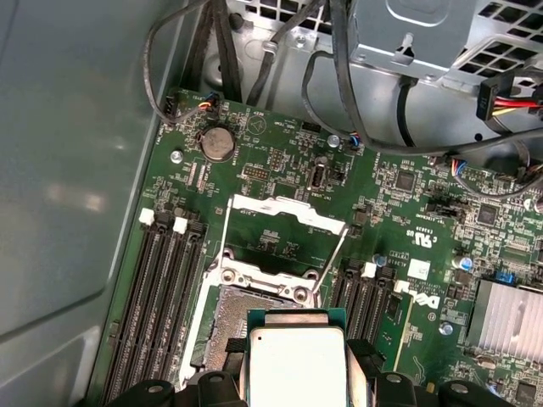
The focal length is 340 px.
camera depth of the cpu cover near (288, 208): 210 mm
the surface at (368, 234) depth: 215 mm
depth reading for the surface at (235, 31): 235 mm
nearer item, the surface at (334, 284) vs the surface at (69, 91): the surface at (69, 91)
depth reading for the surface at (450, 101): 235 mm
